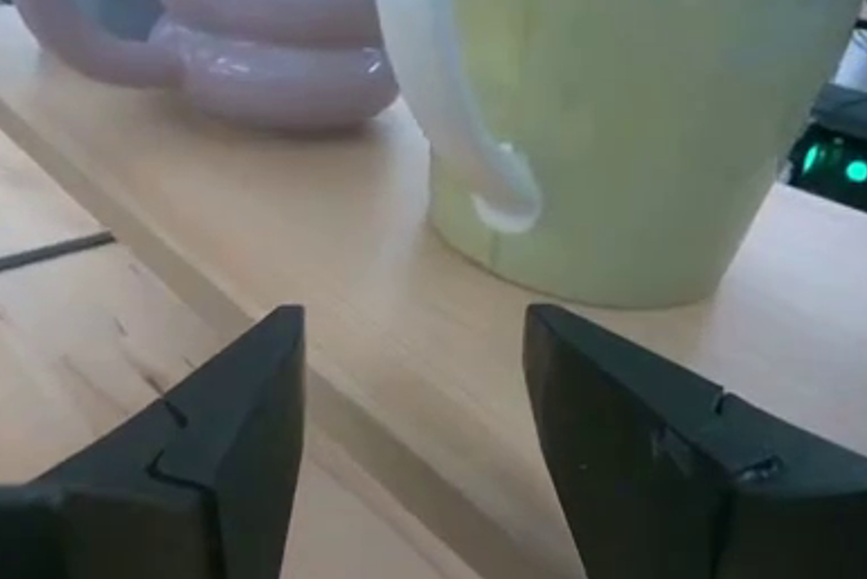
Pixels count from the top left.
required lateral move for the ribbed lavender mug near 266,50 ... left
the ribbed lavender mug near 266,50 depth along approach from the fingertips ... 0.129 m
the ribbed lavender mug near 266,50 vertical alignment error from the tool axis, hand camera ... up: 0.021 m
